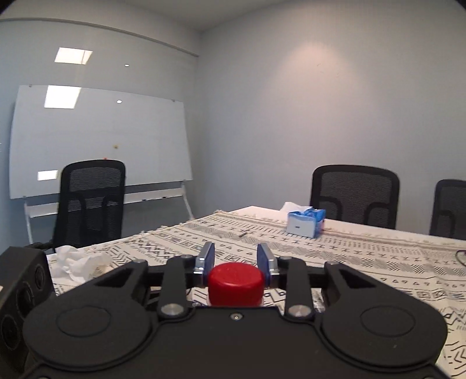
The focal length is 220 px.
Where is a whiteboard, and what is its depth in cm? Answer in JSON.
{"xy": [139, 131], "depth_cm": 178.9}
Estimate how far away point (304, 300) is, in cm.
6.5
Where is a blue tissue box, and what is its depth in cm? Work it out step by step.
Pixel: (308, 223)
Opposite edges: (303, 236), (307, 209)
Span in the image = √((307 - 303)² + (236 - 209)²) = 27 px
Actual span ≈ 8.9 cm
Depth = focal length · actual span / span in the image = 220 · 8.9 / 27 = 72.5 cm
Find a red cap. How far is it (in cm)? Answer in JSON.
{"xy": [235, 284], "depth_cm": 10.1}
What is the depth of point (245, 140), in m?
1.987
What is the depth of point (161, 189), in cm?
201.0
